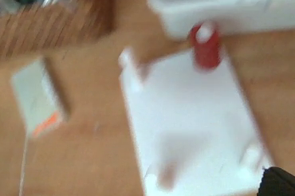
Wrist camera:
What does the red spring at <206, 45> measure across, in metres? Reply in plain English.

The true width of the red spring at <206, 45> is 0.027 m.

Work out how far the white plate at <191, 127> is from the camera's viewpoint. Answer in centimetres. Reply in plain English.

From the viewpoint of this photo, the white plate at <191, 127> is 31.6 cm away.

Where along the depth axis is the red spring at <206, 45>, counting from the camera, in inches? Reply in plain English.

In camera coordinates, the red spring at <206, 45> has a depth of 11.9 in.

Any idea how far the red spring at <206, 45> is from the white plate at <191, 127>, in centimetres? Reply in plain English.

The Euclidean distance from the red spring at <206, 45> to the white plate at <191, 127> measures 8.4 cm.

